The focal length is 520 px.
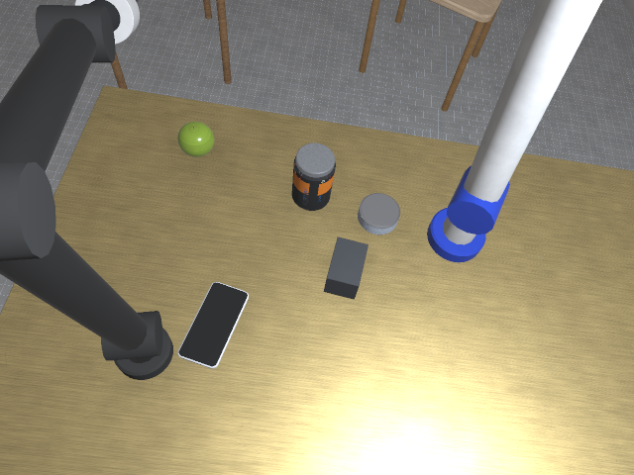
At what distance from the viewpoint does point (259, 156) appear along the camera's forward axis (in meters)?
1.14

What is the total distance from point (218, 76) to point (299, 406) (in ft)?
5.10

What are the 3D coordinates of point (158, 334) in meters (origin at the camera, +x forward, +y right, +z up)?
(0.838, -0.246, -0.153)

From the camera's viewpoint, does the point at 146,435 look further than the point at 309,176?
No

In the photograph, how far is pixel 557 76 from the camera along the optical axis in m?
0.66

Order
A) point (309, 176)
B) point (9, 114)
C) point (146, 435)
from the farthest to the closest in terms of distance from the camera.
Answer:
point (309, 176), point (146, 435), point (9, 114)

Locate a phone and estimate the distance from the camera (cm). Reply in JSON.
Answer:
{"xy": [213, 325], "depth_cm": 94.2}

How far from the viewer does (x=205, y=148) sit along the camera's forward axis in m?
1.09

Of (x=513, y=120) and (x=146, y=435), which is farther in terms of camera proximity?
(x=146, y=435)

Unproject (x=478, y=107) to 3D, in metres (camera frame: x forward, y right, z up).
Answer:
(2.139, 0.674, 0.542)

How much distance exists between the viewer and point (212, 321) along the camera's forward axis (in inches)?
37.23

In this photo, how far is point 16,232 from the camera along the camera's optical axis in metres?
0.36

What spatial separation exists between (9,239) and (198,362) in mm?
583

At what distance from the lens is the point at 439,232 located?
3.423 ft

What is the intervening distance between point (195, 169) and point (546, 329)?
778mm

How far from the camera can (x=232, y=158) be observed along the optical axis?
113.3 centimetres

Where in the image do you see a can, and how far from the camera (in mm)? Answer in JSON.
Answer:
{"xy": [378, 214], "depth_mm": 1053}

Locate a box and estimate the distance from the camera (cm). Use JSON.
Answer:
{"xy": [346, 268], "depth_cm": 95.6}

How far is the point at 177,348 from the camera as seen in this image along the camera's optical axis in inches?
36.44

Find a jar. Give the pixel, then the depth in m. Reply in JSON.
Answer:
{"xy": [313, 176], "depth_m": 0.980}

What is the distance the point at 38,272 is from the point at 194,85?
174.0 cm
